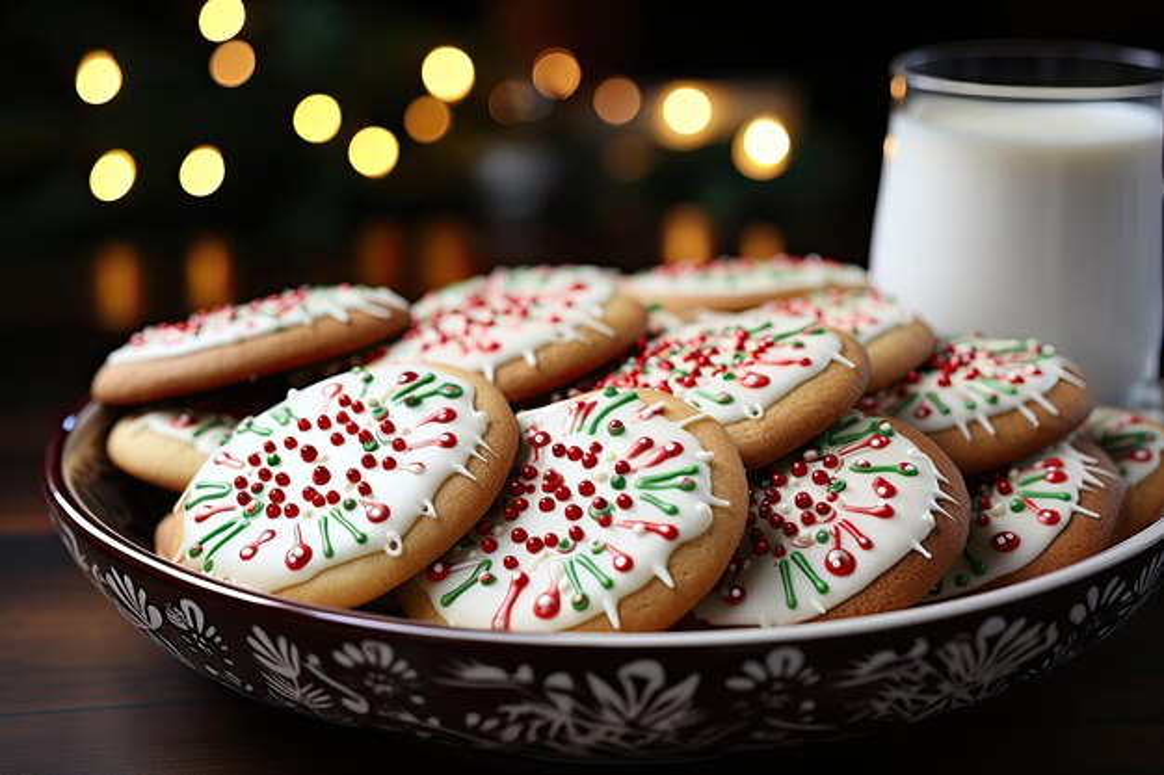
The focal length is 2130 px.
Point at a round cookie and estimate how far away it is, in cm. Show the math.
Location: (595, 523)
Opposite edges: (413, 616), (733, 448)
Apparent span = sqrt((733 - 413)^2 + (616 - 448)^2) = 361 px
Physical span: about 6.9 cm
Depth = focal length * physical span / apparent span = 2130 * 6.9 / 361 = 40.7 cm
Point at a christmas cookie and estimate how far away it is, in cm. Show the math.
Location: (348, 486)
Opposite edges: (170, 556), (512, 415)
Apparent span = sqrt((512 - 170)^2 + (556 - 415)^2) = 370 px
Physical span: about 7.3 cm
Depth = focal length * physical span / apparent span = 2130 * 7.3 / 370 = 42.0 cm
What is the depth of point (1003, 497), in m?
0.448
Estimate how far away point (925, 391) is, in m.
0.470
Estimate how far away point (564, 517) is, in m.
0.409
